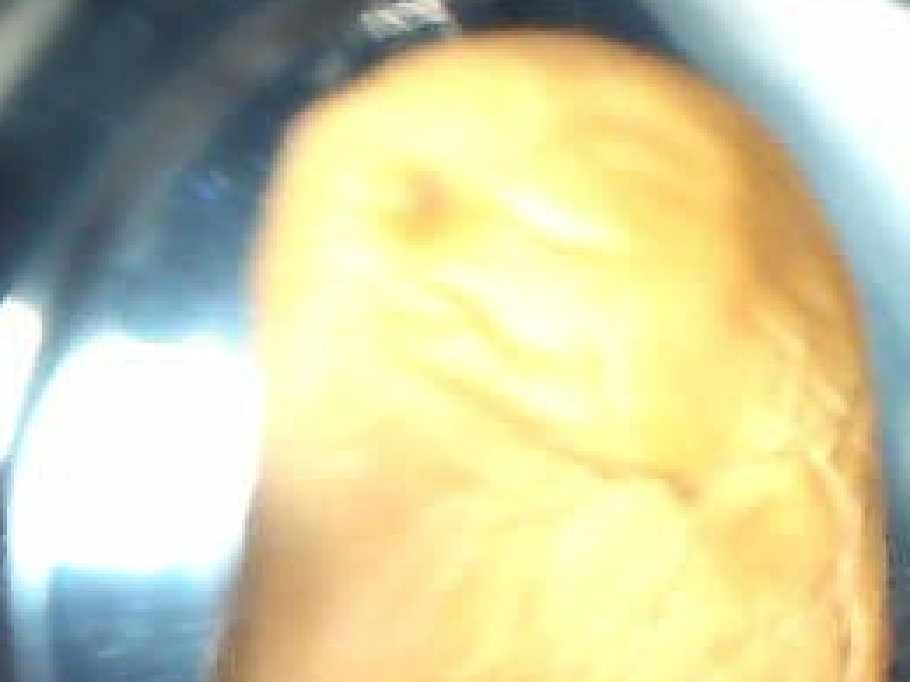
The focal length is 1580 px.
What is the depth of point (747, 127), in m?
0.12
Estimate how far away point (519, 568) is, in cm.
10.1
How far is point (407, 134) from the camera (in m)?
0.11
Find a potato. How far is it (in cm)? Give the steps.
Position in the image: (558, 533)
Opposite edges: (253, 493), (880, 493)
Apparent size = 880 − 253 = 627 px
True size ≈ 4.2 cm
Distance from the camera = focal length × true size ÷ apparent size = 1580 × 4.2 ÷ 627 = 10.6 cm
